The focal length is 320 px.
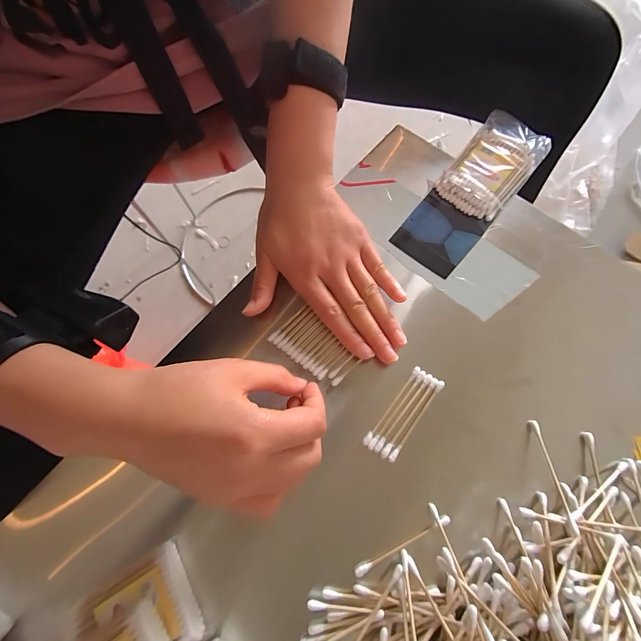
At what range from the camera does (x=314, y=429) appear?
0.190 meters

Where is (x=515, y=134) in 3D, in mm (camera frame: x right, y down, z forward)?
(185, -176, 305)

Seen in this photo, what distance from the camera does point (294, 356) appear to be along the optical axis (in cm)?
25.6

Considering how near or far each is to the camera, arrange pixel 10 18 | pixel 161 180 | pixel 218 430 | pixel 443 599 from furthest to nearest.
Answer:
pixel 161 180 > pixel 10 18 > pixel 443 599 > pixel 218 430

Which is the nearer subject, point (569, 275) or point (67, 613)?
point (67, 613)

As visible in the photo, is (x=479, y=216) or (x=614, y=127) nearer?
(x=479, y=216)

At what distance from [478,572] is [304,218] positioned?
27.0 centimetres

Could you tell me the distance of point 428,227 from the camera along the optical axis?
0.958ft

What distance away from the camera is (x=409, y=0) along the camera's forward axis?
1.407 ft

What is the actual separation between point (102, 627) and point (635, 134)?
4.610 feet

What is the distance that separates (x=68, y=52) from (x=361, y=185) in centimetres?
24.5

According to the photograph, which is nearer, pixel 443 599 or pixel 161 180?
pixel 443 599

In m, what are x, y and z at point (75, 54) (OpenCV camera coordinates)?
(-0.183, -0.199, 0.241)

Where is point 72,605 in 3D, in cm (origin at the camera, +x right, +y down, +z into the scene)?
(-16.0, 18.4, 20.8)

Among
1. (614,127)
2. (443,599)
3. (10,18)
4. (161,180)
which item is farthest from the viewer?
(614,127)

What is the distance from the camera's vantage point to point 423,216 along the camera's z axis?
0.296 meters

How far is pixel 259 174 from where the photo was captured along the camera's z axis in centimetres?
86.0

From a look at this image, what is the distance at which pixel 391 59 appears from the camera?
0.467 meters

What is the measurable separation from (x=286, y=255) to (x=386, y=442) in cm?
16.2

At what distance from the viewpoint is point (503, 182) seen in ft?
0.961

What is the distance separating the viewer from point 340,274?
0.835 ft

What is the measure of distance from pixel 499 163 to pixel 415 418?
244 millimetres

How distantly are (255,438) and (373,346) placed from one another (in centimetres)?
11.8
